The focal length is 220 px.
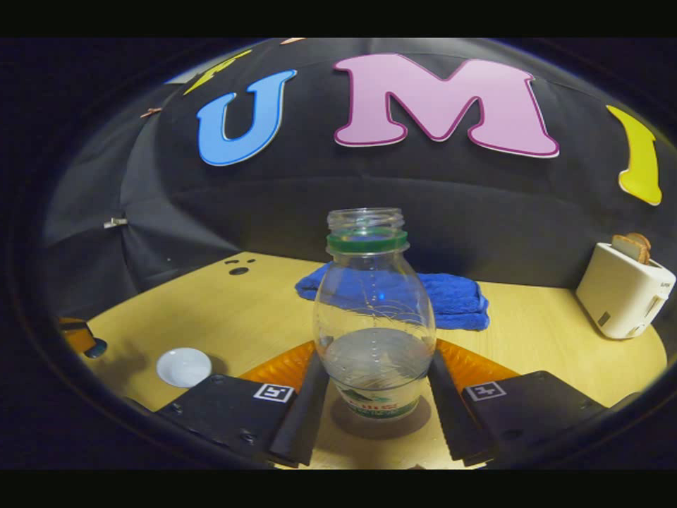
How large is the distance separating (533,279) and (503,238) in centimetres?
15.7

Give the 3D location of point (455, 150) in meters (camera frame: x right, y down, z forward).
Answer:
(0.171, -0.193, 0.259)

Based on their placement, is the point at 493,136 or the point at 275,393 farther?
the point at 493,136

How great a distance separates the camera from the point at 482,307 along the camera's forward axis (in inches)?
10.63

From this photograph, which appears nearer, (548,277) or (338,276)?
(338,276)

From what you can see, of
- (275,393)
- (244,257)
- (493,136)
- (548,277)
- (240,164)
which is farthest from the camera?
(244,257)

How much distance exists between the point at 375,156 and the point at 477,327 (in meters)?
0.354

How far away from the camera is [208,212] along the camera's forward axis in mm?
541

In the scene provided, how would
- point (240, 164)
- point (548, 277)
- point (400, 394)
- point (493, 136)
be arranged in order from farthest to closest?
1. point (240, 164)
2. point (548, 277)
3. point (493, 136)
4. point (400, 394)

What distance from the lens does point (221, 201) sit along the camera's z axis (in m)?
0.527

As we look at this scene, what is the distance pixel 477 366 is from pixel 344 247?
0.328 feet

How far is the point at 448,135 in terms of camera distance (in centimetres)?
24.5

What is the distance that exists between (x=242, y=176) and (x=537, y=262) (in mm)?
720

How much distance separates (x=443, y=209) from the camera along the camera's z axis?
0.335m

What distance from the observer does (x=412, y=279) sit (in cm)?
9.8

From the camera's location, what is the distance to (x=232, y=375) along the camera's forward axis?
0.702ft

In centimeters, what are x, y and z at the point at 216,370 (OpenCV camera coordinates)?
(-19.3, 18.0, 21.9)

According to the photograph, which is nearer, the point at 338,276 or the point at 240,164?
the point at 338,276

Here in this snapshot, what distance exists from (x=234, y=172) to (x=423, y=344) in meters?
0.575

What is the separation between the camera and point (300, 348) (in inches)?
5.00

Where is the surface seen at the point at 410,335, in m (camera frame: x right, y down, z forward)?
(0.032, 0.043, 0.088)

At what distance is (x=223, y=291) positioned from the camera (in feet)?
1.456

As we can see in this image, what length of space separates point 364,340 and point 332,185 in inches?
14.22
